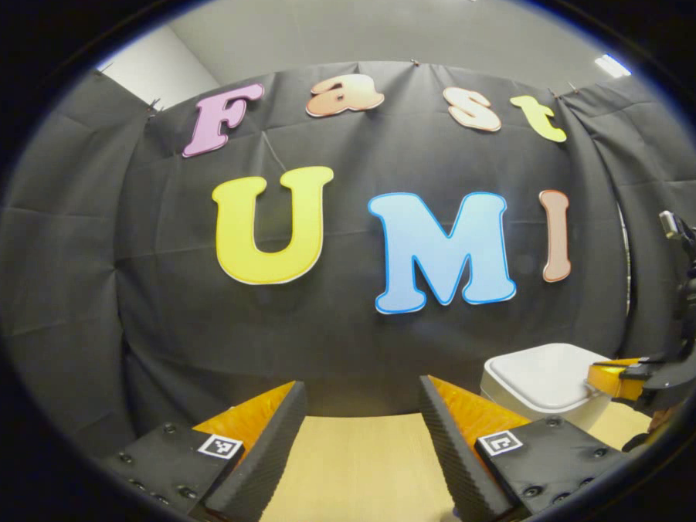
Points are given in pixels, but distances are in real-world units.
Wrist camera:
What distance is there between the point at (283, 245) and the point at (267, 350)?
12.3 inches
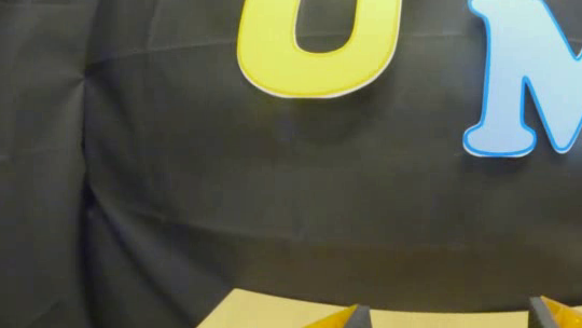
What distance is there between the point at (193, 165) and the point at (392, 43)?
18.8 inches
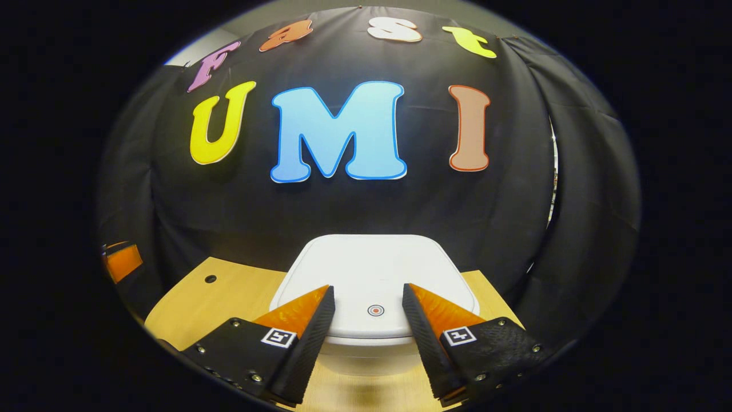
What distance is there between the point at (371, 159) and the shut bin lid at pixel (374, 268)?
11.3 inches
